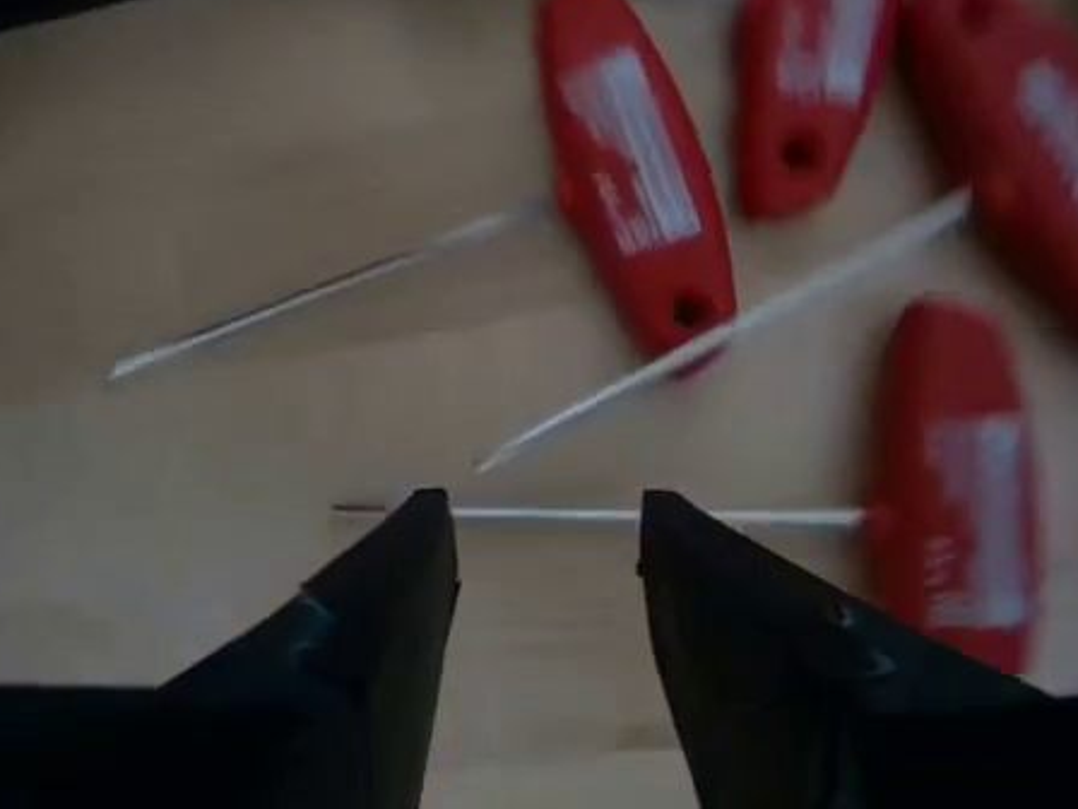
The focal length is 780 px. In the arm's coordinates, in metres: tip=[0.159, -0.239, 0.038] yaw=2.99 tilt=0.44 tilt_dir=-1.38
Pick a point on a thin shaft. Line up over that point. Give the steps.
Thin shaft: pixel (513, 516)
Going straight down, the gripper lands at: (559, 486)
Gap right in the image ≈ -0.009 m
Gap up in the image ≈ -0.005 m
Image right, in the arm's axes = (cos(yaw), sin(yaw)) = (cos(2.99), sin(2.99)) = (-0.989, 0.151)
Image up, in the arm's axes = (-sin(yaw), cos(yaw)) = (-0.151, -0.989)
Move = gap right × image right + gap up × image up = -0.009 × (-0.989, 0.151) + (-0.005) × (-0.151, -0.989) = (0.010, 0.004) m
New position = tip + move = (0.159, -0.239) + (0.010, 0.004) = (0.169, -0.235) m
Length of the move = √(0.010² + 0.004²) = 0.011 m
Lined up before moving (within 0.02 m)? 0.011 < 0.02, so yes
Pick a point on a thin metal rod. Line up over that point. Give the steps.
Thin metal rod: pixel (934, 220)
Going straight down, the gripper lands at: (559, 486)
Gap right in the image ≈ 0.070 m
Gap up in the image ≈ 0.051 m
Image right, in the arm's axes = (cos(yaw), sin(yaw)) = (cos(2.99), sin(2.99)) = (-0.989, 0.151)
Image up, in the arm's axes = (-sin(yaw), cos(yaw)) = (-0.151, -0.989)
Move = gap right × image right + gap up × image up = 0.070 × (-0.989, 0.151) + 0.051 × (-0.151, -0.989) = (-0.077, -0.040) m
New position = tip + move = (0.159, -0.239) + (-0.077, -0.040) = (0.082, -0.279) m
Length of the move = √((-0.077)² + (-0.040)²) = 0.087 m
Lined up before moving (within 0.02 m)? 0.087 ≥ 0.02, so no
